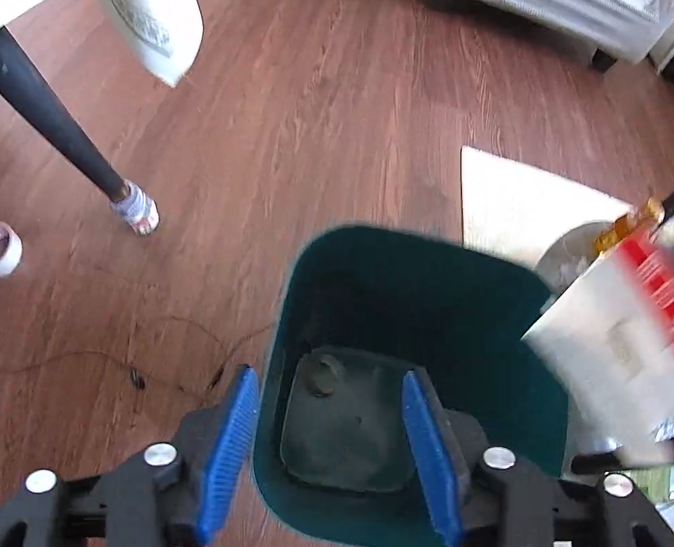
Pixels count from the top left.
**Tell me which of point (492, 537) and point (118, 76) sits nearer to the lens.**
Point (492, 537)

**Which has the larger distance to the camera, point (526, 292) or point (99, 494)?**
Point (526, 292)

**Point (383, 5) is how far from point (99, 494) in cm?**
116.2 cm

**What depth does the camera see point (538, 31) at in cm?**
102.6 cm

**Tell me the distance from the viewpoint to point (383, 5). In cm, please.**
93.5 cm

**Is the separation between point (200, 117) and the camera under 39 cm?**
No

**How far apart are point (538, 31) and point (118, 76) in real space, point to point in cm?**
117.0 cm

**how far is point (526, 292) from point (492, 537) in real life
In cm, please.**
29.7 cm

